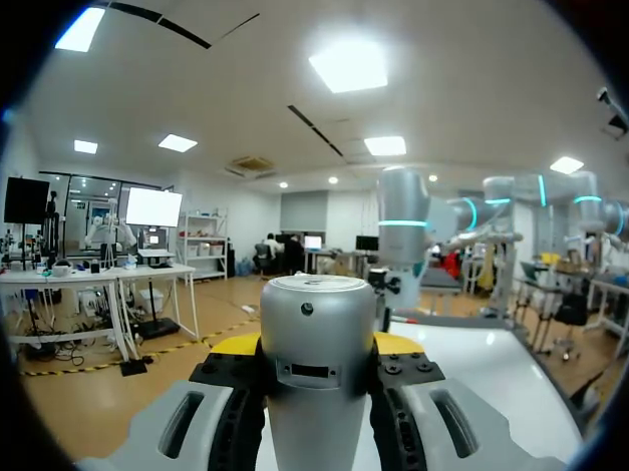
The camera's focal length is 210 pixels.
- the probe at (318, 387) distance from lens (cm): 7
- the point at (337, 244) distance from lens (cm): 522
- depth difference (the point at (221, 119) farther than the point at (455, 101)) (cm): 80
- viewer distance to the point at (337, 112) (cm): 235
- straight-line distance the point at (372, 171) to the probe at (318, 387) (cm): 453
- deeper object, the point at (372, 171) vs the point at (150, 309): point at (372, 171)
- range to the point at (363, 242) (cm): 466
